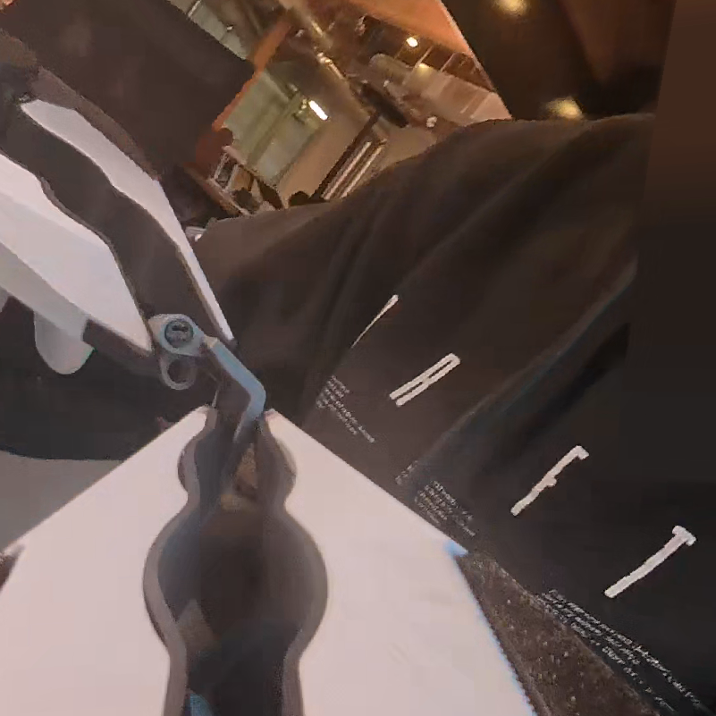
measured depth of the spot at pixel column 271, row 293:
411 mm
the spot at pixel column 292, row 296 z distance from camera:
409 mm
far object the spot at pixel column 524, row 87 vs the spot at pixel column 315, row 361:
the spot at pixel column 524, row 87
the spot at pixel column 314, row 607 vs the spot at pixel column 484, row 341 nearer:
the spot at pixel column 314, row 607
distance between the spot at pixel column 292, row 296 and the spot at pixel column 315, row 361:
43 mm
